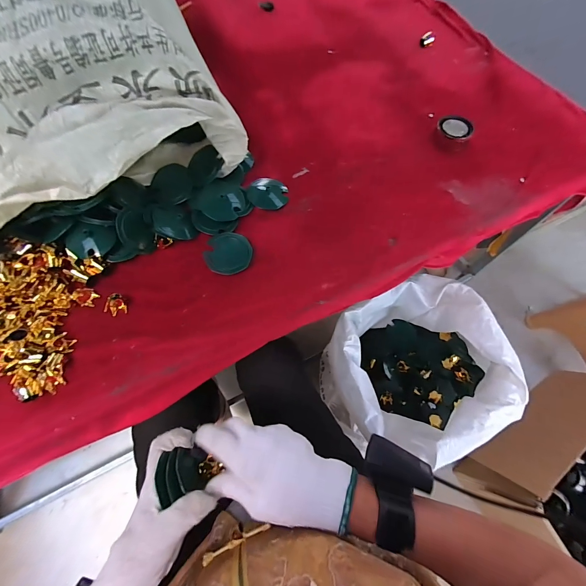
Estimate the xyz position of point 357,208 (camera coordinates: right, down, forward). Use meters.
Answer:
(0.117, -0.153, 0.517)

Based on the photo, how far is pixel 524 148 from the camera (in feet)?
1.904

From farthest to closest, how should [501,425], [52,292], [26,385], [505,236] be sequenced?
1. [505,236]
2. [501,425]
3. [52,292]
4. [26,385]

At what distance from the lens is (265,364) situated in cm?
53.5

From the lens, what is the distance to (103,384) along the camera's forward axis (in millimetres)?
398

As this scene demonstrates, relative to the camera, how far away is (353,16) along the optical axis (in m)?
0.798

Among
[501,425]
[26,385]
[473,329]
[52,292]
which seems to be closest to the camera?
[26,385]

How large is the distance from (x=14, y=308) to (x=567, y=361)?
1.675 m

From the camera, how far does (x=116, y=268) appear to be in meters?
0.463

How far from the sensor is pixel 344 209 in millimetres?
519

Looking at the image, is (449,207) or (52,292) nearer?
(52,292)

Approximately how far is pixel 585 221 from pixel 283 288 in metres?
1.741

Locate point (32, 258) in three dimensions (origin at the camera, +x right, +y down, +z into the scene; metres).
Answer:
(-0.425, -0.056, 0.466)

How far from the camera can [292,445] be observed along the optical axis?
326 mm

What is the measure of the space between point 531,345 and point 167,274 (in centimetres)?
149.6

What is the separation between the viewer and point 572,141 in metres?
0.582

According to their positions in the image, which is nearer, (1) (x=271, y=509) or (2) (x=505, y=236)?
(1) (x=271, y=509)

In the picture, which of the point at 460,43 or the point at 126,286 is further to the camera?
the point at 460,43

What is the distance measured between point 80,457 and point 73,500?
0.132 meters

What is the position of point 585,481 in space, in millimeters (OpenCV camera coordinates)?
(744, 480, 726)

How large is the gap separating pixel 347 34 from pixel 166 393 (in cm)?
96.9

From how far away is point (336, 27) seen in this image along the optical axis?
2.557 feet

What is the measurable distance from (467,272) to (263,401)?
0.981 meters
